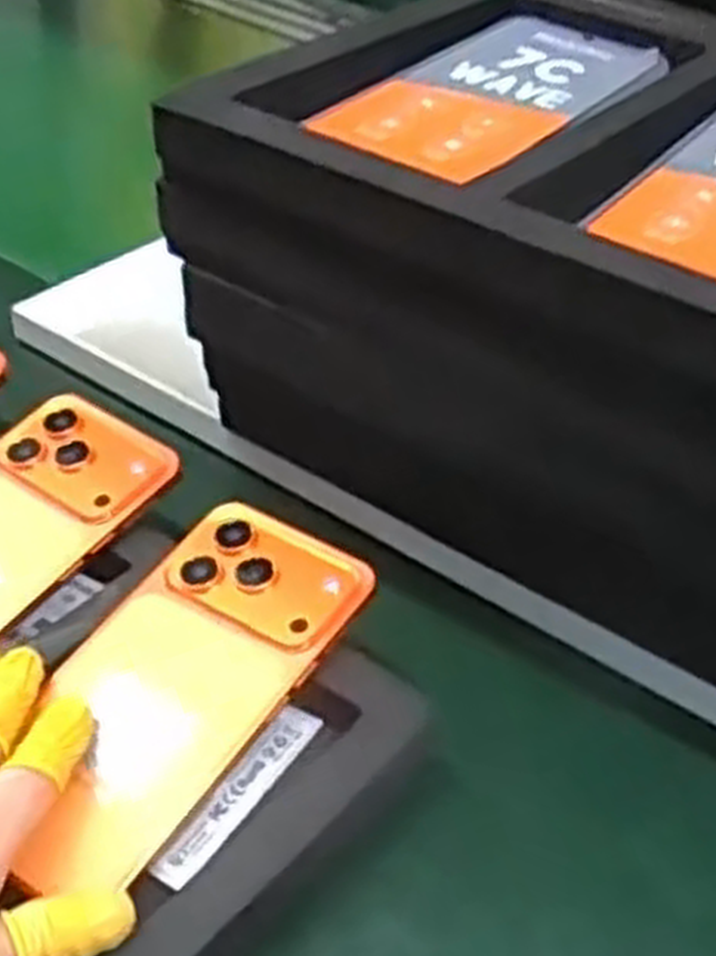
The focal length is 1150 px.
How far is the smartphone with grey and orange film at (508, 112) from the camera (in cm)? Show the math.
Edge pixels: (304, 128), (668, 66)
Physical span ≈ 14.3 cm
Span in the image = √((668 - 304)² + (128 - 66)²) = 369 px
Distance = focal length × physical span / span in the image = 1150 × 14.3 / 369 = 44.6 cm
